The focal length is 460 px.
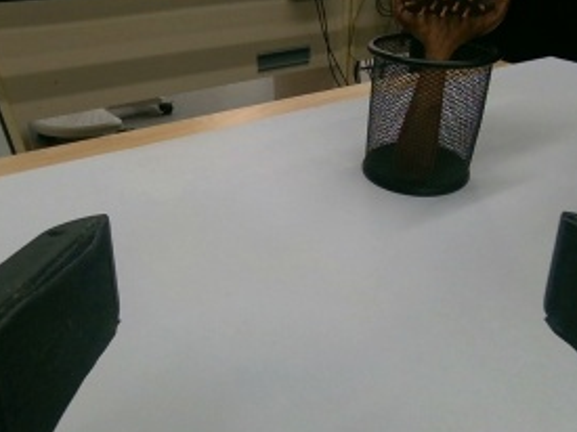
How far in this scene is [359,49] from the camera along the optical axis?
1.714m

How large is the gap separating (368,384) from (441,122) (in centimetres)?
18.3

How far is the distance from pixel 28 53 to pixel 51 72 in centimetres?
7.4

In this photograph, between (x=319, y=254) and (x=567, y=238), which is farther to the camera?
(x=319, y=254)

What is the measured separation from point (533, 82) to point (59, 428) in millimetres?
591

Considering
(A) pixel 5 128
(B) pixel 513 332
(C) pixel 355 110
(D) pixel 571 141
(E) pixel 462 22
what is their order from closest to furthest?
(B) pixel 513 332, (E) pixel 462 22, (D) pixel 571 141, (C) pixel 355 110, (A) pixel 5 128

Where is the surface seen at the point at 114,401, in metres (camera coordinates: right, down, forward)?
(-0.075, 0.080, 0.196)

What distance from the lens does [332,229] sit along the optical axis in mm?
300

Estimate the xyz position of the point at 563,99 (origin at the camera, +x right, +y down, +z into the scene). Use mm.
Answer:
(302, -128, 498)

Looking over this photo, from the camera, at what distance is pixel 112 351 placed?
21.8 cm

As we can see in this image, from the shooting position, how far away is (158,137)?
483 mm

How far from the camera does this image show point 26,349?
0.063 m

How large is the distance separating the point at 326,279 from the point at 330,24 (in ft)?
5.057

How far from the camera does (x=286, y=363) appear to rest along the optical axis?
21.1cm

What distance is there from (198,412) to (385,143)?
22.1 cm

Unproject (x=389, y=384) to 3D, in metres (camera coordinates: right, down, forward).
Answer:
(0.044, 0.074, 0.201)

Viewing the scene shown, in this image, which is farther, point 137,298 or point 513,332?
point 137,298

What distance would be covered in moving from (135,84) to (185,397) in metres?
1.380

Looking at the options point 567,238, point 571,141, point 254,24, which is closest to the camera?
point 567,238

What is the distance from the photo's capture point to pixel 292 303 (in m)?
0.245

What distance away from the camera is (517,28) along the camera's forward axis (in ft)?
3.850

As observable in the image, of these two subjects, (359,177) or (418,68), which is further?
(359,177)

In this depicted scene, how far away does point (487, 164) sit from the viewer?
0.374 metres
